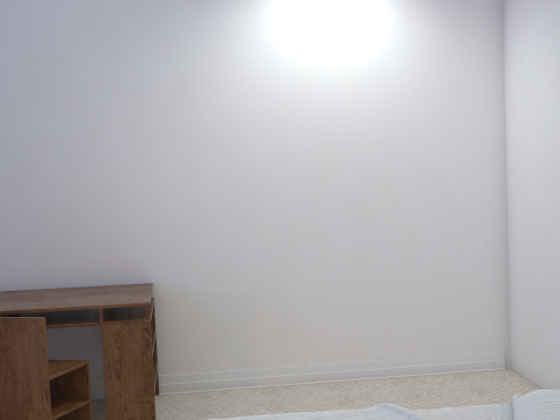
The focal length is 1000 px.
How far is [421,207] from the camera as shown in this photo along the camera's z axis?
216 inches

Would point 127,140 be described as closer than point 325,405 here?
No

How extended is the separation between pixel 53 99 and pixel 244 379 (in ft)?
5.82

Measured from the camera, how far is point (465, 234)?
5.51 metres

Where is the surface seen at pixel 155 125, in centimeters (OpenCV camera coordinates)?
(-64, -44, 531)

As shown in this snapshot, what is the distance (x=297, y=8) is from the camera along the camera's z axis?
5359mm

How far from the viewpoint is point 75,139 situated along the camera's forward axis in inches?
208

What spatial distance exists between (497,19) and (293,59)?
3.77ft

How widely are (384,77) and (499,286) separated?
1.33 meters

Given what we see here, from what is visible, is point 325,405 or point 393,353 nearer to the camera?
point 325,405

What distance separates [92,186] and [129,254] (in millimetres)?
401

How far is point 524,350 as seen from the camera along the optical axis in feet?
17.5

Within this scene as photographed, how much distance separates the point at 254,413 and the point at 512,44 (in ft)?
7.77

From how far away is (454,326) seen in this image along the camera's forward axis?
5530mm

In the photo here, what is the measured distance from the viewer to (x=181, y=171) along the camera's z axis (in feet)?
17.5

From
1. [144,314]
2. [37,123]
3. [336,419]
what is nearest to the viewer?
[336,419]

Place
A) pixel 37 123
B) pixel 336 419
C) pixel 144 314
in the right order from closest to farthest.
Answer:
pixel 336 419, pixel 144 314, pixel 37 123

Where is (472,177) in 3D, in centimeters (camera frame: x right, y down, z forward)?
(106, -18, 550)

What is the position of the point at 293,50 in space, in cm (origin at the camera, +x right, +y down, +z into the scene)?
(7, -85, 537)

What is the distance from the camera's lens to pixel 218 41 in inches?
210

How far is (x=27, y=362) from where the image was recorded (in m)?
4.26

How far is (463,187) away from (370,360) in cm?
109
